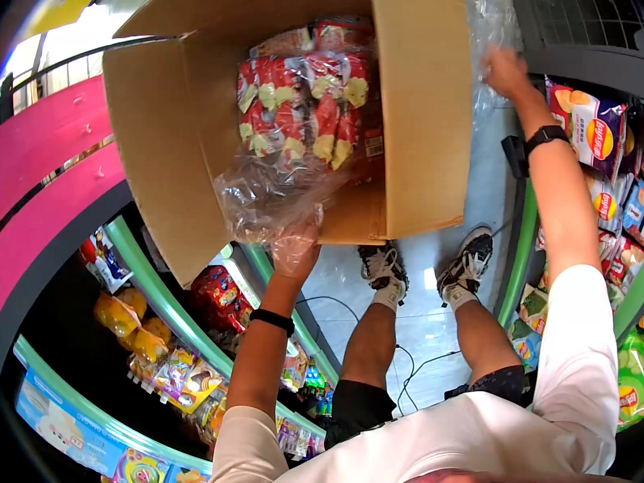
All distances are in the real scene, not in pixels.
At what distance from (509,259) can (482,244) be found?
17.4 centimetres

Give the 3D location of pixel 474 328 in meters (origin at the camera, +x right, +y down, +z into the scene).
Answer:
(0.339, 0.199, 0.454)

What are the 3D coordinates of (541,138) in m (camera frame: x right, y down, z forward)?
(0.292, -0.141, 0.213)

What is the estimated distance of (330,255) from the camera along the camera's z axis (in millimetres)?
1783

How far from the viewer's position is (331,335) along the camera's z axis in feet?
3.832

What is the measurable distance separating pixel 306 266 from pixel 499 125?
58.2 cm

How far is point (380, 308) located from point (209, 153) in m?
0.552

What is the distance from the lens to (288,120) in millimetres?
433

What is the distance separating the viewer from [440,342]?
103.8cm

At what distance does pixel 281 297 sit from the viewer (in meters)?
0.435

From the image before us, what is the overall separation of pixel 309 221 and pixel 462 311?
46.6cm

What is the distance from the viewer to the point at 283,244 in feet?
1.306

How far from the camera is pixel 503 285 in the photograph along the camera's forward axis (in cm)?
74.8

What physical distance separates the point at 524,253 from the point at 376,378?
51.7cm

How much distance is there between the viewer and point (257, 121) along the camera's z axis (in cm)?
46.7

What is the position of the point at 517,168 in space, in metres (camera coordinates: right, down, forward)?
(0.297, -0.113, 0.280)

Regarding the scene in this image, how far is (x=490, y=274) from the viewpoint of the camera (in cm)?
73.1

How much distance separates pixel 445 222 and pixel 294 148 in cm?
32.4
